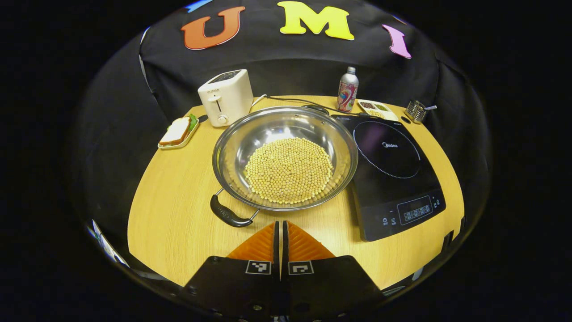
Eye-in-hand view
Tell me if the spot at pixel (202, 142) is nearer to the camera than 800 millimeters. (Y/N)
Y.
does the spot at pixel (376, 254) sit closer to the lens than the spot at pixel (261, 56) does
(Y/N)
Y.
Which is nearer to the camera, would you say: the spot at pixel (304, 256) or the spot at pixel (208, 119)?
The spot at pixel (304, 256).
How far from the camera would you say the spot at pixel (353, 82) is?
334 millimeters.
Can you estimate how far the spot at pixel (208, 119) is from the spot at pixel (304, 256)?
529 millimeters.
